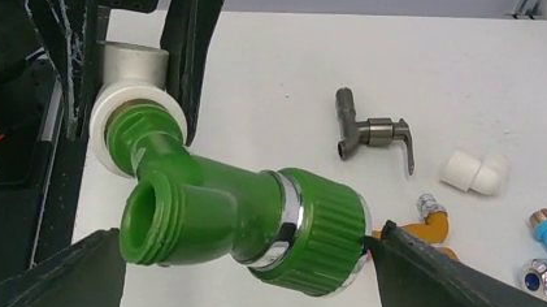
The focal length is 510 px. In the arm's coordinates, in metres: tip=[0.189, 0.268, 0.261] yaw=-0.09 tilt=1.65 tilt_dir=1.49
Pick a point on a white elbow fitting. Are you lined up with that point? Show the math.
White elbow fitting: pixel (467, 172)
Going straight down, the gripper lands at: (248, 241)
Error right in the image ≈ 0.228 m
Error up in the image ≈ 0.261 m
Image right, in the arm's axes = (cos(yaw), sin(yaw)) = (cos(-0.09), sin(-0.09)) = (0.996, -0.090)
Image up, in the arm's axes = (-sin(yaw), cos(yaw)) = (0.090, 0.996)
Move = error right · image right + error up · image up = 0.228 · (0.996, -0.090) + 0.261 · (0.090, 0.996) = (0.251, 0.239) m
New position = tip + move = (0.189, 0.268) + (0.251, 0.239) = (0.440, 0.507) m
Distance to move = √(0.251² + 0.239²) = 0.347 m
Lined up (within 0.02 m)? 0.347 ≥ 0.02, so no
